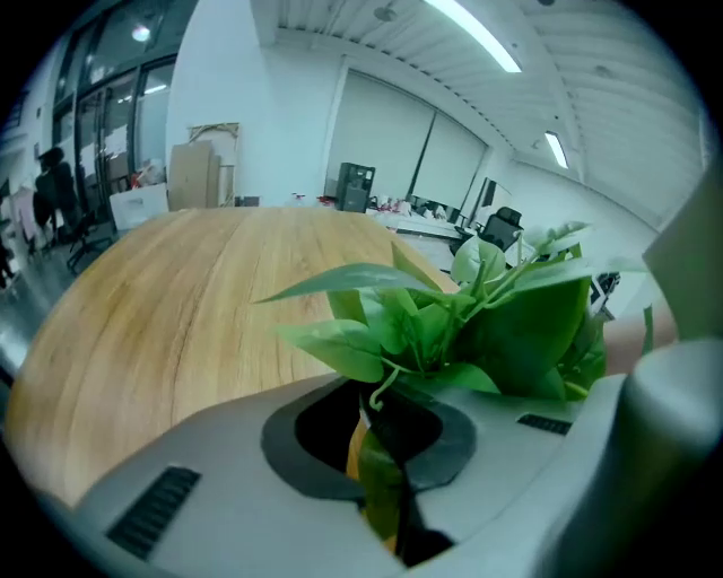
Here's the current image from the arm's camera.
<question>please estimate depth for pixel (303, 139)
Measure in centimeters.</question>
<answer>~190.5 cm.</answer>
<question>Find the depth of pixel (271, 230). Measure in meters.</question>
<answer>~0.451 m.</answer>
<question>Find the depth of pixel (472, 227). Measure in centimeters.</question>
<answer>~378.0 cm.</answer>
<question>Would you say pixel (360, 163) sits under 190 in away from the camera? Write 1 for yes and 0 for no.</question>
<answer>1</answer>
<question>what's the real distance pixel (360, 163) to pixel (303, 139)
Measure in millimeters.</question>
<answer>~1028 mm.</answer>
